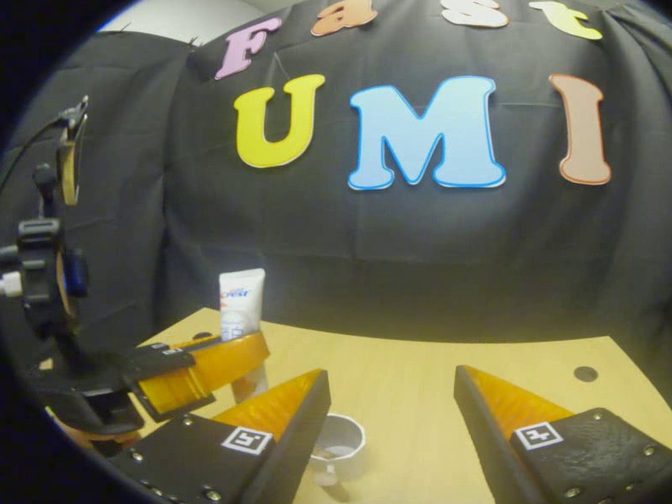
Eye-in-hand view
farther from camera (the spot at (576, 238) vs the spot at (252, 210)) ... spot at (252, 210)
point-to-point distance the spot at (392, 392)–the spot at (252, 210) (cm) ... 66.1
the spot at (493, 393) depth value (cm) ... 9.3
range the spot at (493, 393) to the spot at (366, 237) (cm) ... 54.7
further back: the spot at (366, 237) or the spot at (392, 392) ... spot at (366, 237)
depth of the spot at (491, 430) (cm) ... 6.6
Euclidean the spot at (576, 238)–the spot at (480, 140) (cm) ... 31.2
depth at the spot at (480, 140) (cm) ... 46.0
